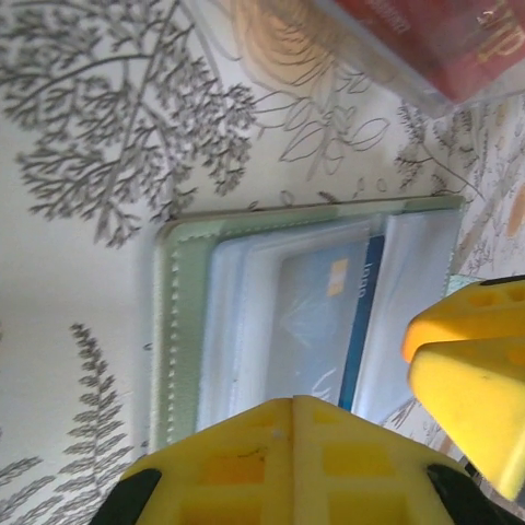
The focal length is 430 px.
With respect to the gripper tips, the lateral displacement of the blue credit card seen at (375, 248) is 2.9 centimeters to the right.
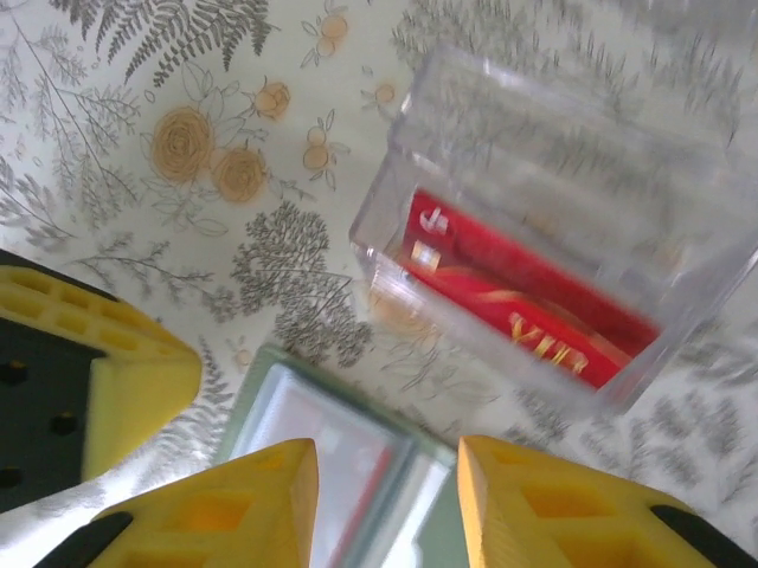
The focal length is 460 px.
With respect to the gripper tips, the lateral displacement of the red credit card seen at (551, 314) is 5.4 centimeters to the right.
